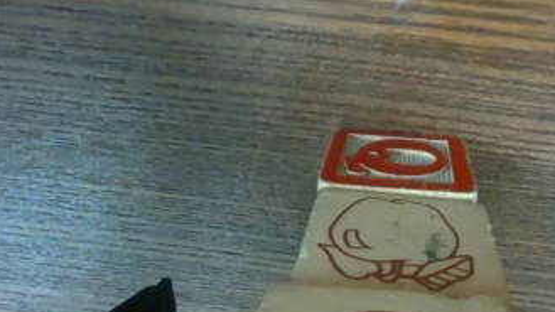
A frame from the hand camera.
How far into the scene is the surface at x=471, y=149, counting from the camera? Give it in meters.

0.123 meters or so.

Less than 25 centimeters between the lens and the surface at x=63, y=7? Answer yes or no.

Yes.

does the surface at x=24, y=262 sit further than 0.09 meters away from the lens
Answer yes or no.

Yes.

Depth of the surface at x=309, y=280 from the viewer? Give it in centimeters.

Looks like 7.4 centimeters.

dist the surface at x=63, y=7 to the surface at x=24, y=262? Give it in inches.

Roughly 2.9 inches in a straight line.

